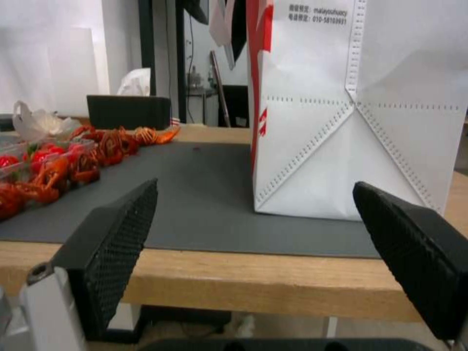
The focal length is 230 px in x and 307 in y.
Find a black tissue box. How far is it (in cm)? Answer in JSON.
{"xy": [129, 111], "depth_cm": 73.5}
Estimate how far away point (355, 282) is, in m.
0.172
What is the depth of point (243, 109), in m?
2.869
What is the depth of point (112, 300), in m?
0.078
